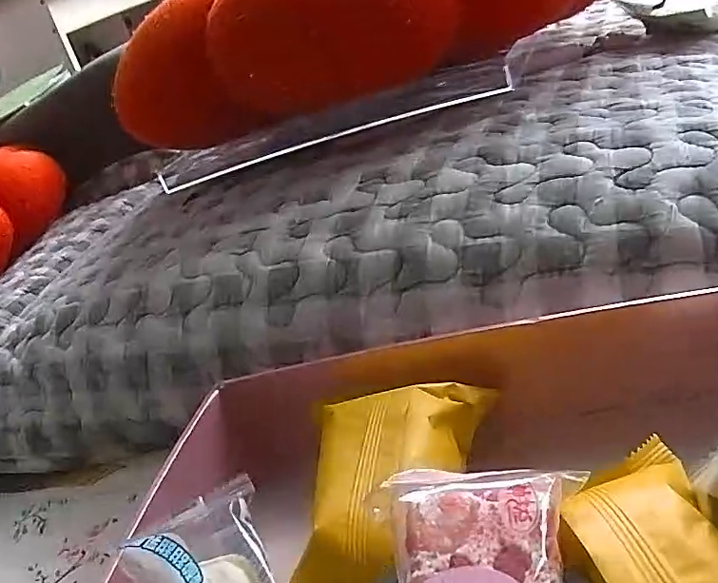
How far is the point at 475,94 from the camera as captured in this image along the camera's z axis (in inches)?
14.92

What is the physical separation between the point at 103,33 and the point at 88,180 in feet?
3.30

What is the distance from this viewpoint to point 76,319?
0.38m

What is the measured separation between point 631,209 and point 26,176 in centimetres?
60.0

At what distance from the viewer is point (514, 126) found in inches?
13.34

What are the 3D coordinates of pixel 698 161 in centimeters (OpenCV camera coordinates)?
(13.0, -5.6, 25.3)

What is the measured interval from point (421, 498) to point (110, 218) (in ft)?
1.89

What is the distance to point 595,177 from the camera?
0.27m

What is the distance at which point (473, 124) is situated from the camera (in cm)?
36.5

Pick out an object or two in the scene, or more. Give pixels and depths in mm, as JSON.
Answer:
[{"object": "box", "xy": [688, 320], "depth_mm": 218}, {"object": "grey quilted cushion", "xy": [488, 196], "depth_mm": 289}, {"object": "blue-and-white packet", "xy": [203, 576], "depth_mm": 187}]

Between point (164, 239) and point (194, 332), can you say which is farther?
point (164, 239)

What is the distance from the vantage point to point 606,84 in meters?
0.37

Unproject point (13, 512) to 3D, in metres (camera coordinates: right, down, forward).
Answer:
(-0.203, 0.114, 0.358)

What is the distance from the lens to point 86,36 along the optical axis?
140.8 cm

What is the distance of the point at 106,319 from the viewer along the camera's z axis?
1.188 ft

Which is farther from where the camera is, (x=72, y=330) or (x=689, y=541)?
(x=72, y=330)

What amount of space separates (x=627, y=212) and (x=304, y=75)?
19.5 cm
